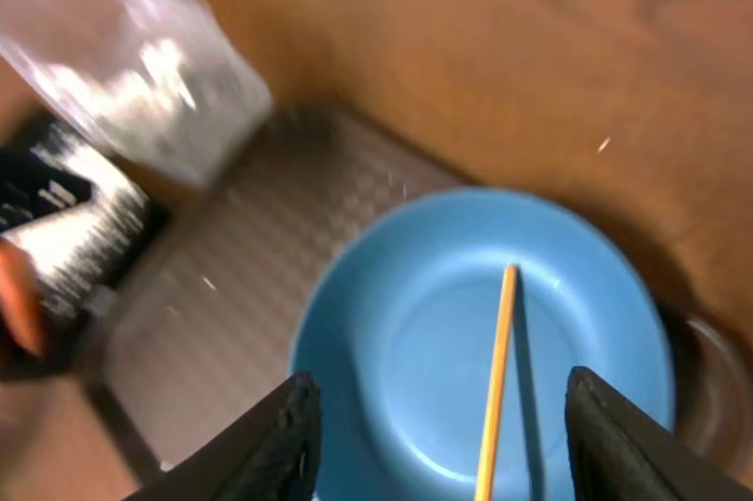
How far must I translate sideways so my jaws align with the blue plate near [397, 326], in inches? No need to be exact. Digits only. Use signs: + is right.

-1

Along the gripper's pointing direction, would the blue plate lie beyond a 10in advance? (Y/N)

N.

